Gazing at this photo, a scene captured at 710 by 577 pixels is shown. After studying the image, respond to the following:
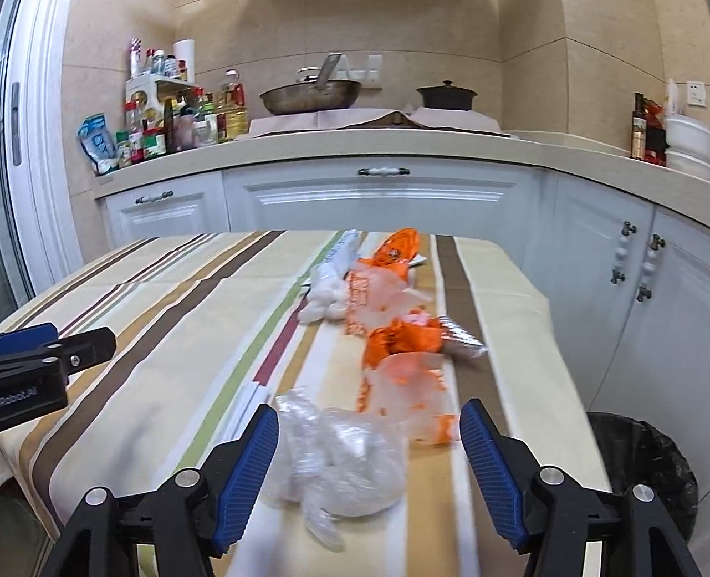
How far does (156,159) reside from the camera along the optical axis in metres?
0.718

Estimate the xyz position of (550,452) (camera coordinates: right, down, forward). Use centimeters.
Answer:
(11.0, 9.0, 15.2)

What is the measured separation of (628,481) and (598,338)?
319 millimetres

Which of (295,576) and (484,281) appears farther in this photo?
(484,281)

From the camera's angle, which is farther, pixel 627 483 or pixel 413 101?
pixel 413 101

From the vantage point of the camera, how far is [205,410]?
197 mm

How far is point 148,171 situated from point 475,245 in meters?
0.791

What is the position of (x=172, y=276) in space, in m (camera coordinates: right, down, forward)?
(-0.254, -0.022, 0.428)

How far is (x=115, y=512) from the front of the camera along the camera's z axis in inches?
2.14

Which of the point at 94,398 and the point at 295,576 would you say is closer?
the point at 295,576

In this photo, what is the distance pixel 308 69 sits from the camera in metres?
0.903

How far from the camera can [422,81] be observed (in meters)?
1.135

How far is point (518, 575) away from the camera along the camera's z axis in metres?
0.092

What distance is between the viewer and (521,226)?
0.815 meters

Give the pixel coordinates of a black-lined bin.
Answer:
[641, 479]

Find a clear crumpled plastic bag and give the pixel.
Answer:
(342, 456)

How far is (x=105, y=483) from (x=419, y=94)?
1.399 m

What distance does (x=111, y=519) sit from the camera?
5.1 centimetres

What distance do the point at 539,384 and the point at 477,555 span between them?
0.133 m
